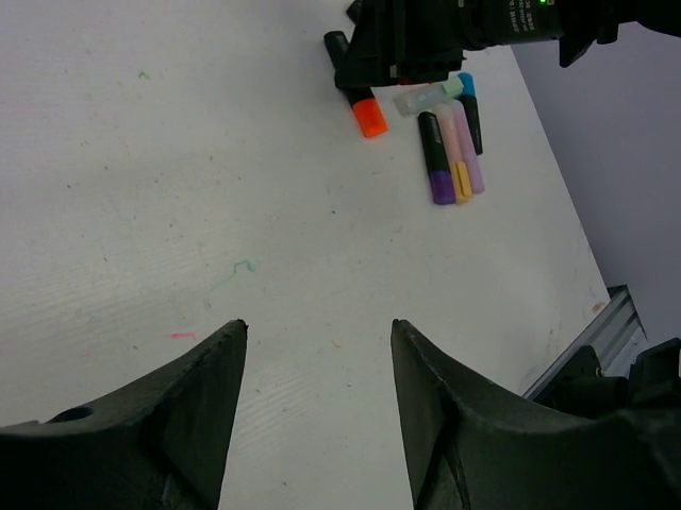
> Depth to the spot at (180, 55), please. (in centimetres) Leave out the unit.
30.0
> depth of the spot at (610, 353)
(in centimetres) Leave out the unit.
58.7
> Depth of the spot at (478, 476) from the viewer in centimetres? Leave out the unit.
6.3
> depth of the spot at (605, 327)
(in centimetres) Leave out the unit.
60.1
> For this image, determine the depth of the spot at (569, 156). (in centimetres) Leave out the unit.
67.3
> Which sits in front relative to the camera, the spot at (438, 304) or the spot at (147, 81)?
spot at (147, 81)
